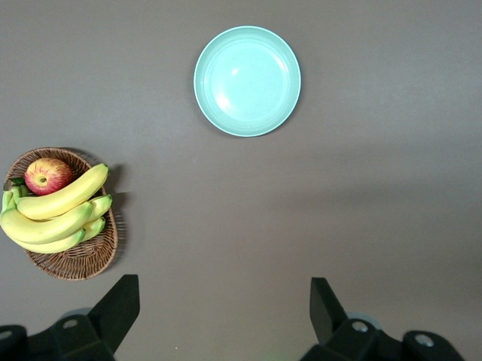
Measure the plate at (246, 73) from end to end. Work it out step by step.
Real span ~ 19.9 cm
Edge pixels: (247, 25), (247, 136)
Span in the image = 136 - 25 = 111 px
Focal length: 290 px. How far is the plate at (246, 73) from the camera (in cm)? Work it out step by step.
Depth = focal length * real span / span in the image = 290 * 19.9 / 111 = 52.0 cm
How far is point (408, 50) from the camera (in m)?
0.553
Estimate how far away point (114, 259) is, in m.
0.632
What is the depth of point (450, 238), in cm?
61.7
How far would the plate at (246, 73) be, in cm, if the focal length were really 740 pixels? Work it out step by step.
Depth = focal length * real span / span in the image = 740 * 19.9 / 111 = 132.7 cm
